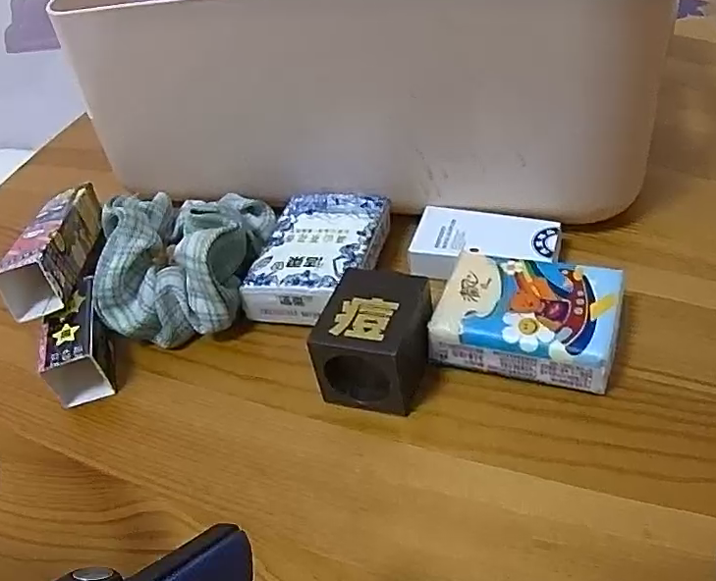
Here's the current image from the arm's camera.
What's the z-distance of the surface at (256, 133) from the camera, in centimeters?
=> Somewhere near 30.6 centimeters.
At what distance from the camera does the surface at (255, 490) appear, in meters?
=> I'd say 0.235 meters.
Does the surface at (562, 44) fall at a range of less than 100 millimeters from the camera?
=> no
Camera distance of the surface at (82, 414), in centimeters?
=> About 27.4 centimeters.
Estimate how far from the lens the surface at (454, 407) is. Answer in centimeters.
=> The camera is 24.5 centimeters from the surface at (454, 407).
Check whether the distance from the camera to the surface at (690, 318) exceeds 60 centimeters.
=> no
